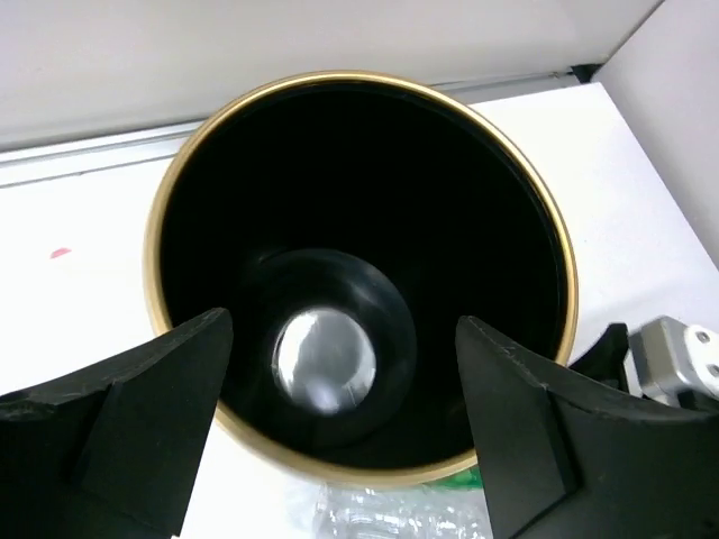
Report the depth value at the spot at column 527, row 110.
approx. 0.649 m

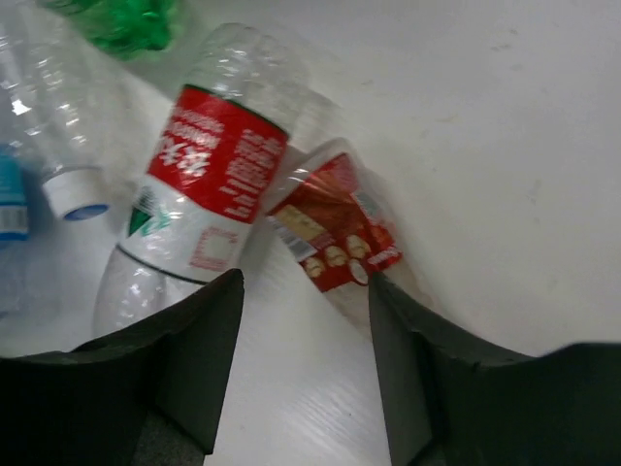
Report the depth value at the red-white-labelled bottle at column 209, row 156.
approx. 0.178 m

